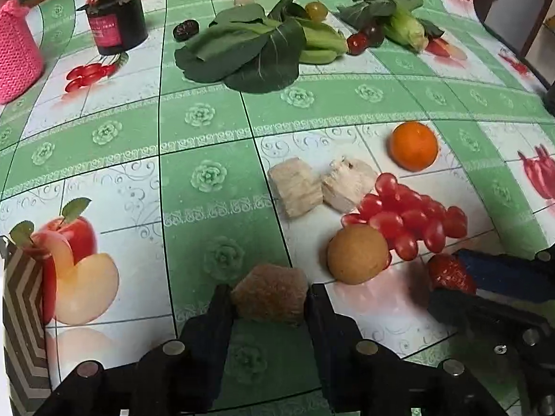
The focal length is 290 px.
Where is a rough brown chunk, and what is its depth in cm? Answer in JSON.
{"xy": [269, 293], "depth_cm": 10.9}
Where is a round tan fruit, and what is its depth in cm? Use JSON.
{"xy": [357, 254], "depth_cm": 11.9}
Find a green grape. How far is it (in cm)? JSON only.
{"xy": [315, 10], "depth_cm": 25.5}
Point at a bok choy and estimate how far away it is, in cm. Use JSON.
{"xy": [401, 27], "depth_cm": 23.3}
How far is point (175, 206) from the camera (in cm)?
15.0
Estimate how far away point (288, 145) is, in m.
0.17
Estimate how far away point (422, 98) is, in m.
0.21
